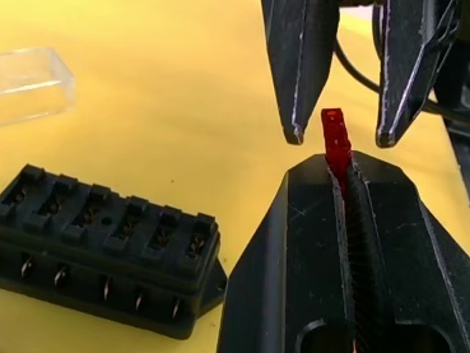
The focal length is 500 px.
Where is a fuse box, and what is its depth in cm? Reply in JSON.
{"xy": [97, 247], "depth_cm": 20.0}
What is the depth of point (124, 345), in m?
0.205
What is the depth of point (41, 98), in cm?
29.3
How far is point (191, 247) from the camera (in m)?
0.213
